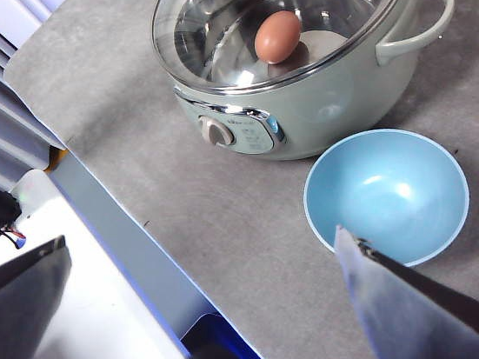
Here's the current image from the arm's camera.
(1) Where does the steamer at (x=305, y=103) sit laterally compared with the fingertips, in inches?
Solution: 3.1 inches to the right
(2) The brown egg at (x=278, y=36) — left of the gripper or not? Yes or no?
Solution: No
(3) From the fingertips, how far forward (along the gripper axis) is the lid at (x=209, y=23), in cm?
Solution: 36.6 centimetres
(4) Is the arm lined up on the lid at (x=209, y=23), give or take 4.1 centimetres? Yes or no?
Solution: No
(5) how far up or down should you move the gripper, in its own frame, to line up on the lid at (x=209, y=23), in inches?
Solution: 2.6 inches up
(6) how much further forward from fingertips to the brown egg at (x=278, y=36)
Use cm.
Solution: 30.2 centimetres
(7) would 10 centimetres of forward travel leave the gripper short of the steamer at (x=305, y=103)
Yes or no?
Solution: Yes
